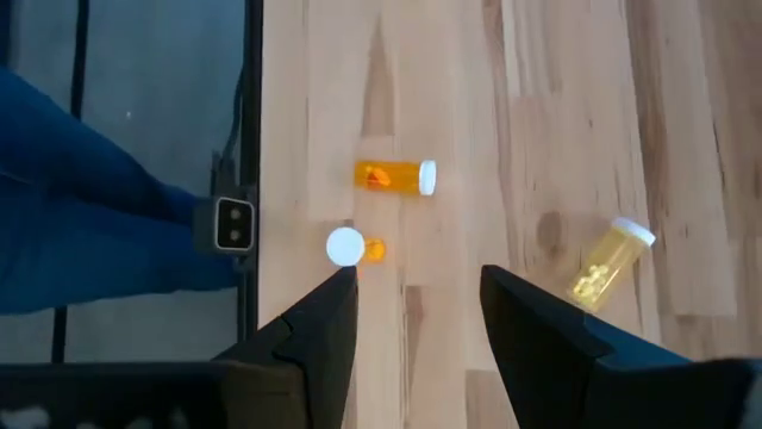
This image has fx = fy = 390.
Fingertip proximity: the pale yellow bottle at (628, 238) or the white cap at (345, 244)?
white cap

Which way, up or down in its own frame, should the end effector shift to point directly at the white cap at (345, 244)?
down

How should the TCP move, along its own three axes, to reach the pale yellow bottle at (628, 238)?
right: 14.8 cm, down: 4.8 cm and forward: 13.6 cm

